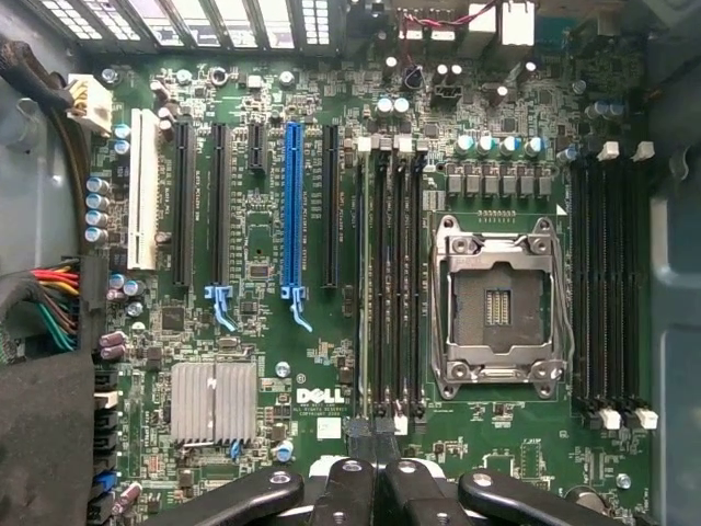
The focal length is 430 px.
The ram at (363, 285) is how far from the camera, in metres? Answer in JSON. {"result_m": 0.242}
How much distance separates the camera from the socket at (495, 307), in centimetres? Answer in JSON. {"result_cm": 24.6}
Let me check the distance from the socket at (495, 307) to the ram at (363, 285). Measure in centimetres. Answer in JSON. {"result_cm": 7.7}
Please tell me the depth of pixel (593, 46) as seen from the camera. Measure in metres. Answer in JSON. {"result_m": 0.242}
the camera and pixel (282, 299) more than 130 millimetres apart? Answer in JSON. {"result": true}
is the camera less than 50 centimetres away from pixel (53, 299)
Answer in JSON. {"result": true}
